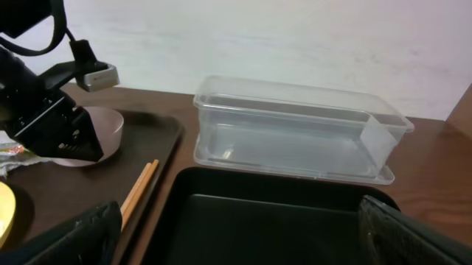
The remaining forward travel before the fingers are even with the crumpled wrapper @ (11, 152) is 21.2 centimetres.
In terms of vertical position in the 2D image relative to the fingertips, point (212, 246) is further down.
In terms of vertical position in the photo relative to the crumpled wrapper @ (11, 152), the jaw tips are further down.
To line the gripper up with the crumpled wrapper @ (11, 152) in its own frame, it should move 30.9 centimetres left and 9.1 centimetres down.
